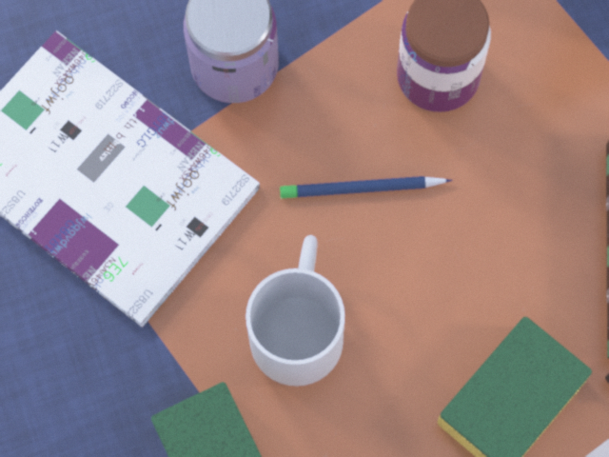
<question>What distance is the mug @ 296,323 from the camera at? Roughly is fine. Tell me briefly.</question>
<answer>1.3 m.</answer>
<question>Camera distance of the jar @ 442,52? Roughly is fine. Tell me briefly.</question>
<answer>The jar @ 442,52 sits about 1.2 m away.</answer>
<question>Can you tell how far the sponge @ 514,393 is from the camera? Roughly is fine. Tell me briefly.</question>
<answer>Approximately 1.2 m.</answer>
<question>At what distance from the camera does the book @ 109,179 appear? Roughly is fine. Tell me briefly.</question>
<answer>1.3 m.</answer>
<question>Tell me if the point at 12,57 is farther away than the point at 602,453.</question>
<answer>No</answer>
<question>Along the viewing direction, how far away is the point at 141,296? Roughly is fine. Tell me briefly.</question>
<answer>1.3 m or so.</answer>
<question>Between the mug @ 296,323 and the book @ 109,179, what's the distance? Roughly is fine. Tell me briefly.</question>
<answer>About 0.2 m apart.</answer>
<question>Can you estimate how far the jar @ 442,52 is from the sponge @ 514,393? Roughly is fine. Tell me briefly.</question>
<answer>About 0.3 m, straight-line.</answer>
